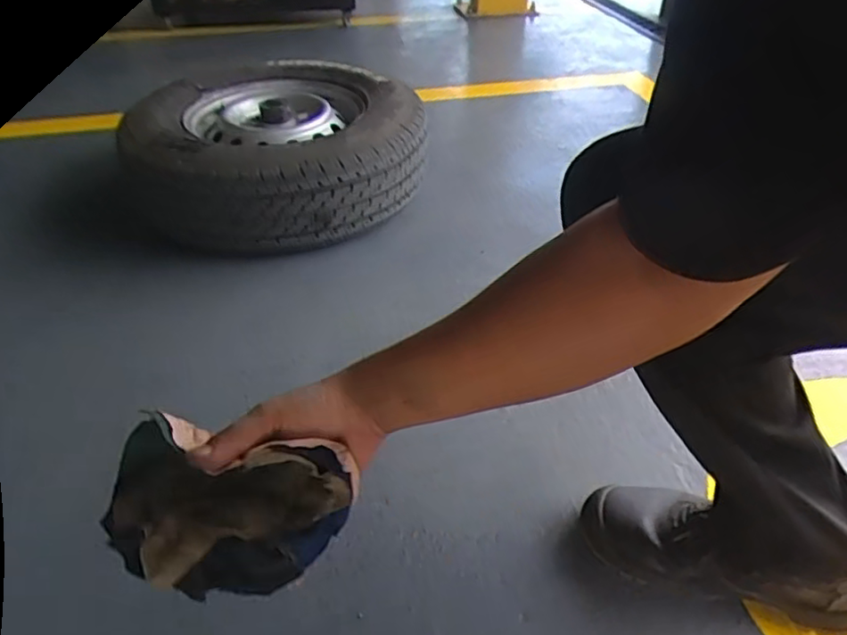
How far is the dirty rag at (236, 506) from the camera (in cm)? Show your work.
Endpoints: (108, 506), (352, 506)
Actual span: about 16.8 cm
Span in the image = 352 - 108 = 244 px
Focal length: about 610 px
Distance = focal length * actual span / span in the image = 610 * 16.8 / 244 = 42.0 cm
